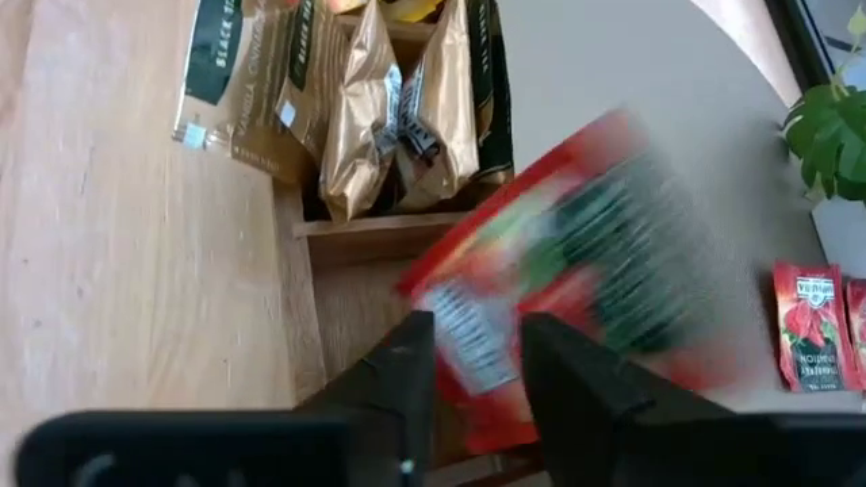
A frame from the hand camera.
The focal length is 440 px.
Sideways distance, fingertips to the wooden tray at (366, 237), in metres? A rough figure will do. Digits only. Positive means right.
-0.03

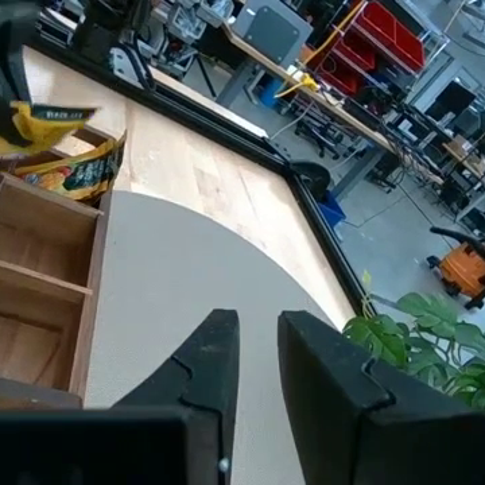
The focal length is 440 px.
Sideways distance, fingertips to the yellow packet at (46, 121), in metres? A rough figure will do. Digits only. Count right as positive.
-0.12

